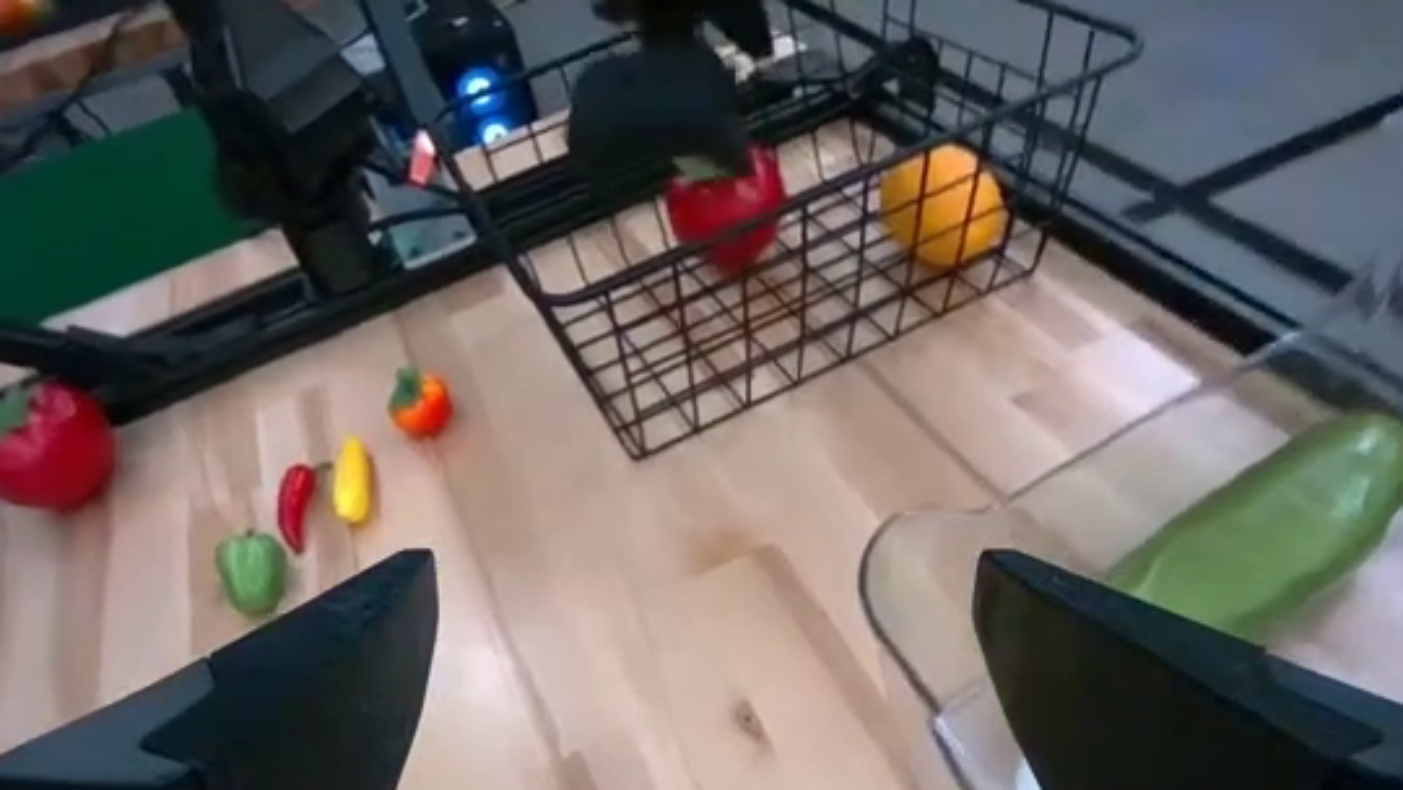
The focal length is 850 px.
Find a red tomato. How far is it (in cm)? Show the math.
Position in the image: (37, 448)
Opposite edges: (17, 503), (71, 388)
Apparent size = sqrt((71 - 17)^2 + (503 - 388)^2) = 127 px
Physical size: about 6.8 cm
Depth = focal length * physical size / apparent size = 850 * 6.8 / 127 = 45.5 cm
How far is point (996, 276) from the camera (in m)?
0.447
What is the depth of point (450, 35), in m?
2.111
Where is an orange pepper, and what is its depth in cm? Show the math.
Position in the image: (419, 406)
Opposite edges: (411, 434), (431, 375)
Apparent size = sqrt((431 - 411)^2 + (434 - 375)^2) = 62 px
Physical size: about 3.3 cm
Depth = focal length * physical size / apparent size = 850 * 3.3 / 62 = 45.2 cm
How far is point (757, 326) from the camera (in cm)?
45.6
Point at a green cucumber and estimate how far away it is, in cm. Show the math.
Position in the image: (1279, 534)
Opposite edges: (1238, 477), (1322, 590)
Apparent size = sqrt((1322 - 1238)^2 + (590 - 477)^2) = 141 px
Physical size: about 4.3 cm
Depth = focal length * physical size / apparent size = 850 * 4.3 / 141 = 25.9 cm
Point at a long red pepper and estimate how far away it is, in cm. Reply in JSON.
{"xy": [297, 487], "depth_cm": 43.7}
